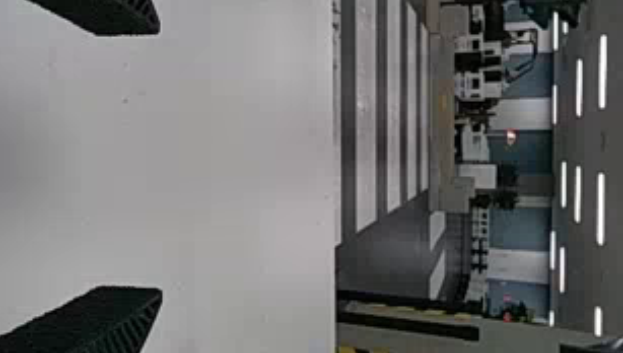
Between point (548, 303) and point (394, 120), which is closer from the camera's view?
point (394, 120)

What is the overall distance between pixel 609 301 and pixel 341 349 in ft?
20.459

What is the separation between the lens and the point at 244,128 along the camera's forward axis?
1.392 ft

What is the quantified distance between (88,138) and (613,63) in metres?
8.126

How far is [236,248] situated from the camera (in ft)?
1.366

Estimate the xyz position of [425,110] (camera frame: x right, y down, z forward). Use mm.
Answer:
(1557, -905, 5961)

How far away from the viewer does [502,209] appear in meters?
11.442

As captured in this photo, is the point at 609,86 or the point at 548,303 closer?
the point at 609,86

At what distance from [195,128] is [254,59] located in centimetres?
11.9

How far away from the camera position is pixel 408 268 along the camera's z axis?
5.124 metres

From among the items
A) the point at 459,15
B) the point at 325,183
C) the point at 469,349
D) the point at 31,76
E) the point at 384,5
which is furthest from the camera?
the point at 459,15

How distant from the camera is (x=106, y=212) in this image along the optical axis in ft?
0.920

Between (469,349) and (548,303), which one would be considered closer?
(469,349)

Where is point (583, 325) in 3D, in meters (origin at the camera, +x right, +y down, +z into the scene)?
(5.138, 2.820, 8.242)

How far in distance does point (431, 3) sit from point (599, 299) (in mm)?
5637

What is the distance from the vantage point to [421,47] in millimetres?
5660

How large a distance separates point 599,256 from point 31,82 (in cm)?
877.6

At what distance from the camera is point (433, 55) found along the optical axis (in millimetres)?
6641

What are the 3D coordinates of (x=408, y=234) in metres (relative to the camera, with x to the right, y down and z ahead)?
(1.125, 0.664, 5.086)

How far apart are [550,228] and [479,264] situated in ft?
6.615

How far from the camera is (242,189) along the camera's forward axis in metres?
0.424

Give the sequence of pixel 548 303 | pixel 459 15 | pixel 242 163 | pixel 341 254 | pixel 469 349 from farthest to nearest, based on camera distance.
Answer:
pixel 548 303, pixel 459 15, pixel 341 254, pixel 469 349, pixel 242 163

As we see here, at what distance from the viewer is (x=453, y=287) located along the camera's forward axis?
389.16 inches
